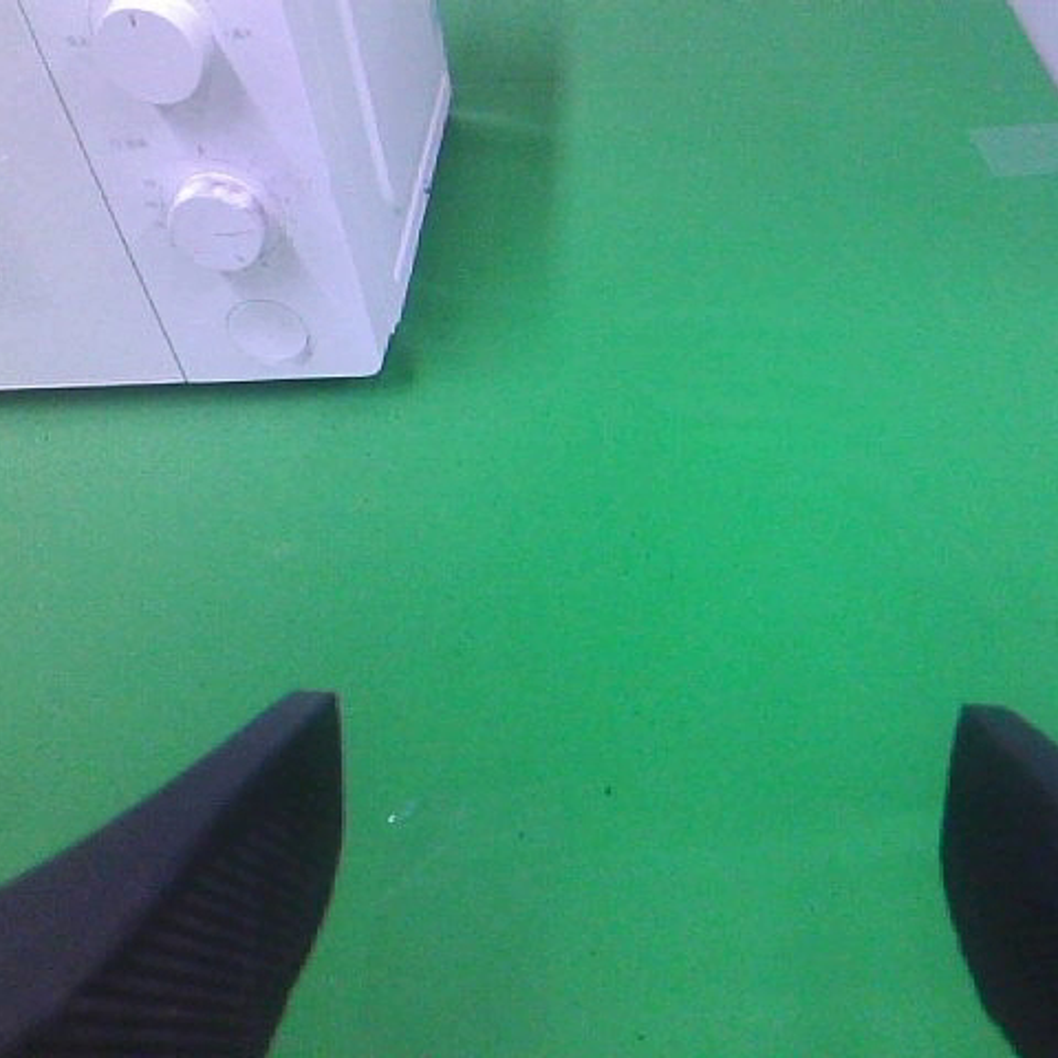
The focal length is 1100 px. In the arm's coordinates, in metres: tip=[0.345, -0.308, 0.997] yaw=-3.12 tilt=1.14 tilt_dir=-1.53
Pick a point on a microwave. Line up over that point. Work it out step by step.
Microwave: pixel (190, 181)
Spot straight below the gripper: below the picture
Error right in the picture ≈ -0.184 m
Error up in the picture ≈ 0.336 m
Picture right, in the arm's axes = (cos(yaw), sin(yaw)) = (cos(-3.12), sin(-3.12)) = (-1.000, -0.022)
Picture up, in the arm's axes = (-sin(yaw), cos(yaw)) = (0.022, -1.000)
Move = error right × picture right + error up × picture up = -0.184 × (-1.000, -0.022) + 0.336 × (0.022, -1.000) = (0.191, -0.332) m
Target = tip + move = (0.345, -0.308) + (0.191, -0.332) = (0.536, -0.640) m
Length of the move = √(0.191² + (-0.332)²) = 0.383 m
Lined up to begin with (within 0.02 m)? 0.383 ≥ 0.02, so no
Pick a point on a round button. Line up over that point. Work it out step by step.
Round button: pixel (155, 45)
Spot straight below the gripper: below the picture
Error right in the picture ≈ -0.173 m
Error up in the picture ≈ 0.323 m
Picture right, in the arm's axes = (cos(yaw), sin(yaw)) = (cos(-3.12), sin(-3.12)) = (-1.000, -0.022)
Picture up, in the arm's axes = (-sin(yaw), cos(yaw)) = (0.022, -1.000)
Move = error right × picture right + error up × picture up = -0.173 × (-1.000, -0.022) + 0.323 × (0.022, -1.000) = (0.180, -0.319) m
Target = tip + move = (0.345, -0.308) + (0.180, -0.319) = (0.525, -0.627) m
Length of the move = √(0.180² + (-0.319)²) = 0.366 m
Lined up to begin with (within 0.02 m)? 0.366 ≥ 0.02, so no
